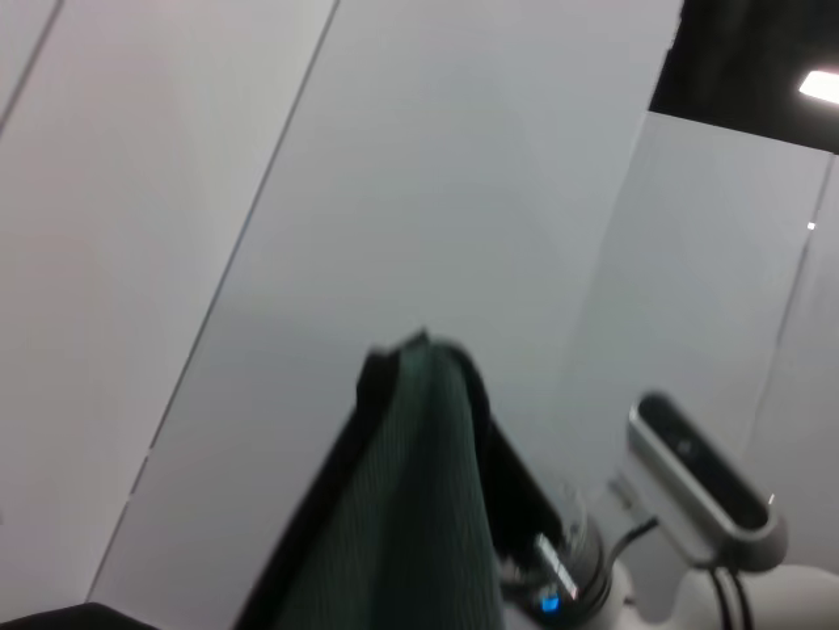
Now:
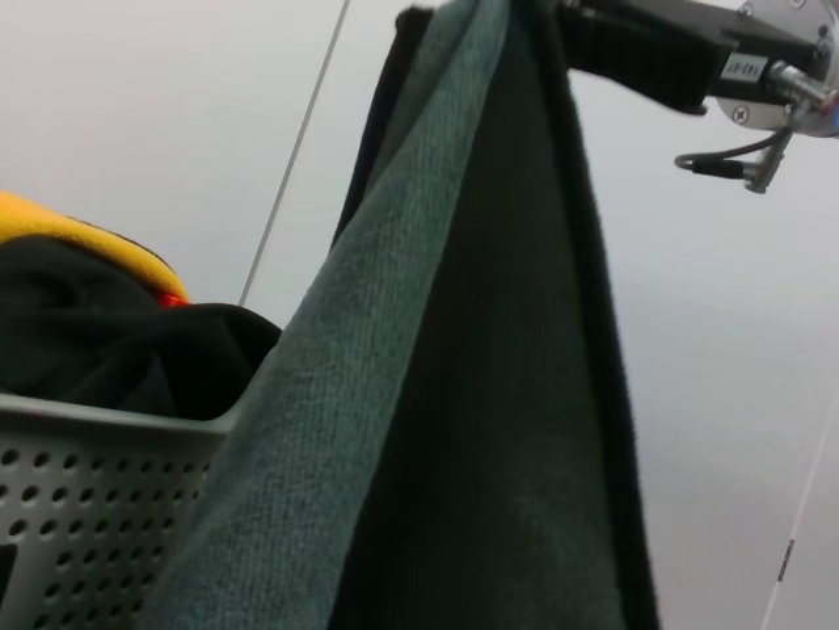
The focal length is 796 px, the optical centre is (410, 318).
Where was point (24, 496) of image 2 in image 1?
out of view
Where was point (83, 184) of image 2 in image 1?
out of view
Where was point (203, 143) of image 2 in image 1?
out of view
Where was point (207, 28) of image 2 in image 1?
out of view
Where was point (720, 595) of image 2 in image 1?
out of view
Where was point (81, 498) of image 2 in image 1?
out of view
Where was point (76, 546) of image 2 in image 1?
out of view
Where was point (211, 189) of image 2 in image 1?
out of view
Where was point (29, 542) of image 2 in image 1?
out of view
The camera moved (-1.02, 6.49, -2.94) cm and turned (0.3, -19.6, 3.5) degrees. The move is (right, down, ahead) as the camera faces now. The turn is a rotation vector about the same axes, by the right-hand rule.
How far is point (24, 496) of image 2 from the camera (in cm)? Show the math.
In image 1: out of view, so can't triangulate
Depth by eye ≈ 23.3 cm
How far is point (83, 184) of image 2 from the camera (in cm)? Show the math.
In image 1: out of view, so can't triangulate
Depth by eye ≈ 54.5 cm
